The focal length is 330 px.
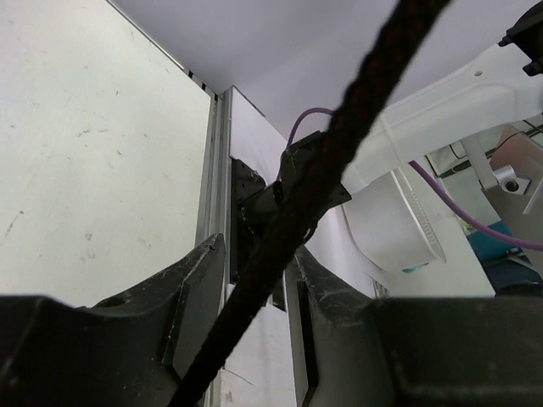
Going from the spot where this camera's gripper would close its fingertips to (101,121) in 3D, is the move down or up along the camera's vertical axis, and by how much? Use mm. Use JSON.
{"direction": "up", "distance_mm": 101}

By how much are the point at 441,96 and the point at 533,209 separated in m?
0.549

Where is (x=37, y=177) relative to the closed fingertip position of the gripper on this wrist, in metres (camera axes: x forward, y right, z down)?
(0.100, -0.167, -0.039)

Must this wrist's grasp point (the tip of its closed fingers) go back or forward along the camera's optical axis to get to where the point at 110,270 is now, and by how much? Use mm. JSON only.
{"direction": "forward", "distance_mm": 115}

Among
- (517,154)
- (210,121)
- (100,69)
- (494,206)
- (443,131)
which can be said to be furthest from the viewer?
(494,206)

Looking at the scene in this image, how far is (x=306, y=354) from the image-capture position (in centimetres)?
7.2

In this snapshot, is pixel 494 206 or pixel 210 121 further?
pixel 494 206

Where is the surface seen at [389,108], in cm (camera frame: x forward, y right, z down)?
(35.0, 13.2, -10.4)

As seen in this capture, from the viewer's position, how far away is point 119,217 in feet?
0.961

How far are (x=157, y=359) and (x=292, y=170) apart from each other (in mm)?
325

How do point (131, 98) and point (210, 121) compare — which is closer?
point (131, 98)

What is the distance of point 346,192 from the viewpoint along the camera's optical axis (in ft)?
1.253

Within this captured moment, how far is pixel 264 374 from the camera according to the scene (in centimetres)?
34.9

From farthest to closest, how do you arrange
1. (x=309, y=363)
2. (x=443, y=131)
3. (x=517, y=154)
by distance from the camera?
1. (x=517, y=154)
2. (x=443, y=131)
3. (x=309, y=363)

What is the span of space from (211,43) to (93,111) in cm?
29.3

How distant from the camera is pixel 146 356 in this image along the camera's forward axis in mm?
60

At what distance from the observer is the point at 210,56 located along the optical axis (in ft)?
1.840

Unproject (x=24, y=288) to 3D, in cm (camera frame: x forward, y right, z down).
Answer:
(21.0, -15.4, 5.2)

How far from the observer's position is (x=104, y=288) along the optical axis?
25.3 centimetres

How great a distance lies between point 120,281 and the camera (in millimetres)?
266

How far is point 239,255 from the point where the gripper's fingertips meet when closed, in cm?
25.5

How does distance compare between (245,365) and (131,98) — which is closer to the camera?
(245,365)

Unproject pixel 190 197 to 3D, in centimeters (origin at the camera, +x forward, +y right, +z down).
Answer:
(38.5, -8.6, -1.1)

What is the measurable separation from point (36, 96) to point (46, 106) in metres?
0.010

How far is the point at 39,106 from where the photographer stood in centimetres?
27.8

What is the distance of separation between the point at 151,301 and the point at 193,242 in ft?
0.933

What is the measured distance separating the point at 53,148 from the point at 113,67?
6.11 inches
